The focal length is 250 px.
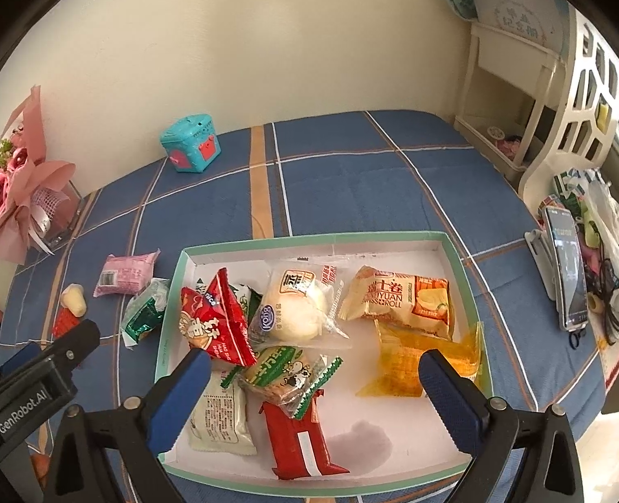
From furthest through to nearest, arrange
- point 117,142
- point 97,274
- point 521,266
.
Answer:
point 117,142 → point 97,274 → point 521,266

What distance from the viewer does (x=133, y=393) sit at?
19.0cm

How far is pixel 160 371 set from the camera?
0.592 ft

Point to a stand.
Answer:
(541, 259)

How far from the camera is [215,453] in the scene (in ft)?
0.514

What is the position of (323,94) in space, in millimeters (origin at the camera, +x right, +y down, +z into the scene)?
(27, -326, 445)

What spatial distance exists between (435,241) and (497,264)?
0.321ft

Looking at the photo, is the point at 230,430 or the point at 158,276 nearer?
the point at 230,430

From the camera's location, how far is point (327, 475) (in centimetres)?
14.2

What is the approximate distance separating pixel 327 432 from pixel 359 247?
0.596 ft

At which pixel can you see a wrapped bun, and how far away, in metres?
(292, 311), 0.183 metres

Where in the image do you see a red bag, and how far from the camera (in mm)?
(217,319), 166 mm

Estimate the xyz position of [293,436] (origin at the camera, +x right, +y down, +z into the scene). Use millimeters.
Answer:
(-12, 135, 148)

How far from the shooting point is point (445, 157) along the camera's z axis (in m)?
0.372

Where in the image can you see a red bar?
(294, 442)

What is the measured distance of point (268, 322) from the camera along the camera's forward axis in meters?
0.180

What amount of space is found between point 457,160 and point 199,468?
22.03 inches

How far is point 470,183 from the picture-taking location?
1.086 ft

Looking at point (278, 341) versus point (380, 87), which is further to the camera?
point (380, 87)

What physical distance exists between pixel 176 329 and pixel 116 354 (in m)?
0.107

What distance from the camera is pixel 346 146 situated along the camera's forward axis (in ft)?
1.279

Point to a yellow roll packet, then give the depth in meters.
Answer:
(402, 305), 0.186 meters
